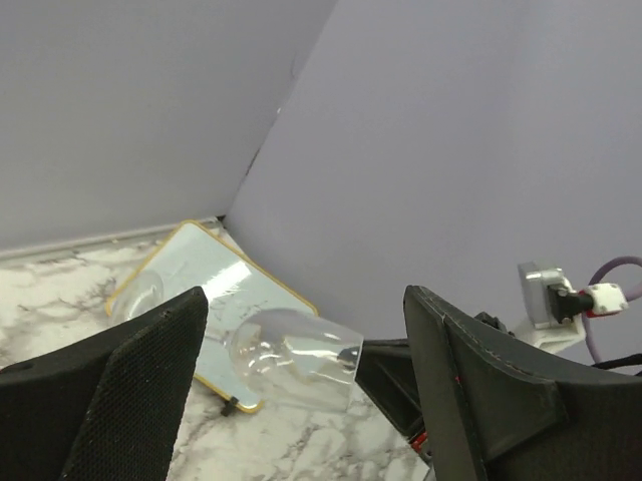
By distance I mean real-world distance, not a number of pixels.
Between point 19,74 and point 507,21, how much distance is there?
67.3 centimetres

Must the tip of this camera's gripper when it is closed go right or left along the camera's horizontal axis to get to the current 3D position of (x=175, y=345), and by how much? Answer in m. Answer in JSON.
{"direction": "left", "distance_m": 0.037}

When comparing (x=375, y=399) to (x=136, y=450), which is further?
(x=375, y=399)

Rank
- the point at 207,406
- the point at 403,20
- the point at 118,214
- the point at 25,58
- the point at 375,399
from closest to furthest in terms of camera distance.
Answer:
the point at 375,399
the point at 25,58
the point at 207,406
the point at 403,20
the point at 118,214

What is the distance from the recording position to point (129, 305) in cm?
63.2

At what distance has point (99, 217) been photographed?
0.74 meters

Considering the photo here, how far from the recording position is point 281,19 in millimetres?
689

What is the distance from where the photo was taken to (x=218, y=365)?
63.8 centimetres

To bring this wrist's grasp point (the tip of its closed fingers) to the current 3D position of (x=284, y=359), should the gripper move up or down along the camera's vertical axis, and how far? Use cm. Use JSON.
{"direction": "down", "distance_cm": 6.0}

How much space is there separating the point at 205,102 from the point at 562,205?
625 mm

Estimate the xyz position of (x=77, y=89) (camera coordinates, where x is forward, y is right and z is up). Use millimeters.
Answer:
(535, -340, 215)

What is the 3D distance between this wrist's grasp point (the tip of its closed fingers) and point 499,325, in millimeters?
206

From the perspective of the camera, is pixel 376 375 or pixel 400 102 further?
pixel 400 102

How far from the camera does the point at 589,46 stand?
54.0cm

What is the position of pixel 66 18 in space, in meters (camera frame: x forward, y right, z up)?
(0.466, -0.309, 0.272)

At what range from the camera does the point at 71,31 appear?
18.86 inches

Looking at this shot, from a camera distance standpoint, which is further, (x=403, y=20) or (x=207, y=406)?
(x=403, y=20)

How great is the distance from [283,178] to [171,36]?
39.1cm

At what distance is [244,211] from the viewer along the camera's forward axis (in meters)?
1.00

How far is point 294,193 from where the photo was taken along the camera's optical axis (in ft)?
2.94

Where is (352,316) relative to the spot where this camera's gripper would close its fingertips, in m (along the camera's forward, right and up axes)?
(0.723, 0.069, -0.137)

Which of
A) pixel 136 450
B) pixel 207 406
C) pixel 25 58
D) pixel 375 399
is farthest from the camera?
pixel 207 406

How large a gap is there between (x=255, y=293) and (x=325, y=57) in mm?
484

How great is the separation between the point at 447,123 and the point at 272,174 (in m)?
0.42

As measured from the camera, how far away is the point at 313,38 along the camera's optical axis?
0.78 m

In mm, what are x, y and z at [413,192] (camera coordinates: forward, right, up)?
(734, 166, 99)

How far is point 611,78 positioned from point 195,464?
791mm
